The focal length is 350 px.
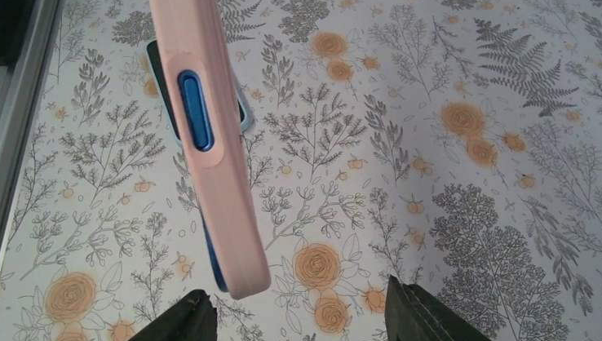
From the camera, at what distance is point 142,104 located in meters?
0.37

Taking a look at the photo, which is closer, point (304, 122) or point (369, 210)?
point (369, 210)

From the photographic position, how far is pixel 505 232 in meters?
0.31

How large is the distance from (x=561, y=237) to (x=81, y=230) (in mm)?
430

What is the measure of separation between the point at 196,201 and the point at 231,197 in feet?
0.82

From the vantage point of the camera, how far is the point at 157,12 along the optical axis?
0.08m

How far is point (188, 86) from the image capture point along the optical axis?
3.30 inches

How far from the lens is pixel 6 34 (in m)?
0.40

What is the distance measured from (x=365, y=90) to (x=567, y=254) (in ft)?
0.81

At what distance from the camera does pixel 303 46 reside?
41.5 centimetres

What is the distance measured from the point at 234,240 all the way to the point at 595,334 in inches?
13.23

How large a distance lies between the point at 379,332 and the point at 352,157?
15.9 centimetres

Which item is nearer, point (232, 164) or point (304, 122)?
point (232, 164)

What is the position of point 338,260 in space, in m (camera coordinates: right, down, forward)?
(0.033, 0.077, 0.298)

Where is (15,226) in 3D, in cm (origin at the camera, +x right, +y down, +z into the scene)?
(-25.3, 5.0, 30.6)

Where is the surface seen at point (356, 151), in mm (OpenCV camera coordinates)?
(55, -19, 349)

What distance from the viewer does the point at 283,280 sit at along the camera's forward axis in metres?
0.29

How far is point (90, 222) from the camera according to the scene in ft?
1.01

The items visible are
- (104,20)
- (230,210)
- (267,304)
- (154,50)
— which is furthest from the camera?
(104,20)

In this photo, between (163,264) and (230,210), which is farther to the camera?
(163,264)

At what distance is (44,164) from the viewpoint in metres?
0.34

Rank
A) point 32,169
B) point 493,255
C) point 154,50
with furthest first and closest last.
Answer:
1. point 154,50
2. point 32,169
3. point 493,255

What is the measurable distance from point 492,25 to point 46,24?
1.781ft
